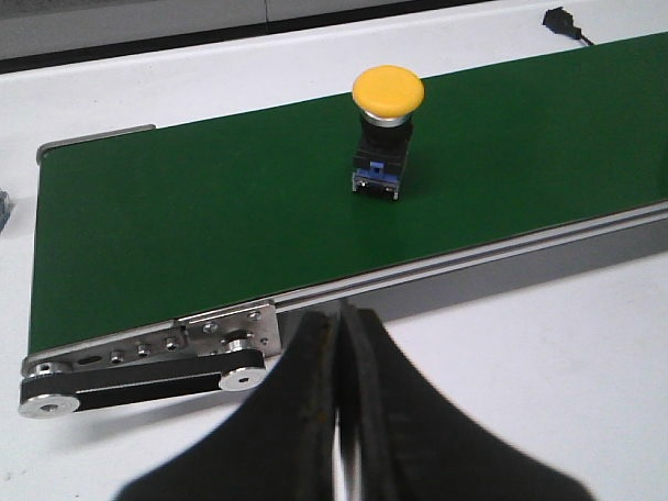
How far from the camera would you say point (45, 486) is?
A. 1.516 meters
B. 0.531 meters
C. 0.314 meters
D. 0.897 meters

C. 0.314 meters

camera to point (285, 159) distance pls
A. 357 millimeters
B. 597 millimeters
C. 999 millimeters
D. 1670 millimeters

A. 357 millimeters

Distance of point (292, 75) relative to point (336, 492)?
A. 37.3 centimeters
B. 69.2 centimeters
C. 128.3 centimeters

A. 37.3 centimeters

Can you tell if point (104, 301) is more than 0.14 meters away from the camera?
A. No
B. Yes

B. Yes

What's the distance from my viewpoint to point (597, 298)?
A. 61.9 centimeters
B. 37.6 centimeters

B. 37.6 centimeters

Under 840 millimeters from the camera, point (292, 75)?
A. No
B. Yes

B. Yes

